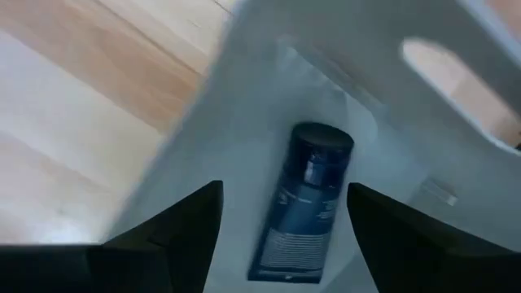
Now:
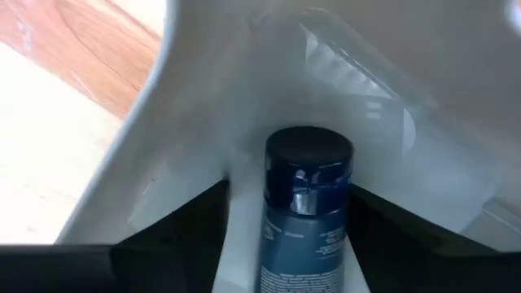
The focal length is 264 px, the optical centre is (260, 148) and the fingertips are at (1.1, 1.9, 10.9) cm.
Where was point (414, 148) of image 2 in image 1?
[376, 140]
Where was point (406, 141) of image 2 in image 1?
[370, 134]
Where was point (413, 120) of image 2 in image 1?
[376, 120]
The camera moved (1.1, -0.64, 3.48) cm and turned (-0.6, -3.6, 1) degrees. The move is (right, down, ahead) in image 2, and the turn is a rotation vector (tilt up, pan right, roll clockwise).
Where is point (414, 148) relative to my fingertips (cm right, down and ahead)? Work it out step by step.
Match in image 1: (376, 140)
Lens distortion: small
With the camera's turn undone = (376, 140) rotated by (0.6, 3.6, -1) degrees = (396, 135)
Shift in x = 396 − 414 = -18 px
Pixels from centre = 396 − 260 = 136 px
Depth = (focal length × move right − pixels from centre × move ahead) ÷ shift = (264 × 1.1 − 136 × 3.48) ÷ (-18) = (290.4 − 473.28) ÷ (-18) = -182.88 ÷ (-18) = 10.2 cm
Right of the camera = (x − centre x) × depth ÷ focal length = (414 − 260) × 10.2 ÷ 264 = 6.0 cm
Down from the camera = (y − centre y) × depth ÷ focal length = (148 − 148) × 10.2 ÷ 264 = 0.0 cm
From the fingertips = (right, down, depth) − fingertips = (6.0, 0.0, 10.2) − (1.1, 1.9, 10.9) = (4.9, -1.9, -0.7) cm
Between the fingers? no
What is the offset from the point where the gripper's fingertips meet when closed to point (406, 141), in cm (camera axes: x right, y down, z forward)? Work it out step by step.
Match in image 1: (370, 134)
Lens distortion: small
With the camera's turn undone = (370, 134) rotated by (0.6, 3.6, -1) degrees = (390, 129)
Shift in x = 390 − 406 = -16 px
Pixels from centre = 390 − 260 = 130 px
Depth = (focal length × move right − pixels from centre × move ahead) ÷ shift = (264 × 1.1 − 130 × 3.48) ÷ (-16) = (290.4 − 452.4) ÷ (-16) = -162 ÷ (-16) = 10.1 cm
Right of the camera = (x − centre x) × depth ÷ focal length = (406 − 260) × 10.1 ÷ 264 = 5.6 cm
Down from the camera = (y − centre y) × depth ÷ focal length = (141 − 148) × 10.1 ÷ 264 = -0.3 cm
From the fingertips = (right, down, depth) − fingertips = (5.6, -0.3, 10.1) − (1.1, 1.9, 10.9) = (4.5, -2.2, -0.8) cm
Between the fingers? no
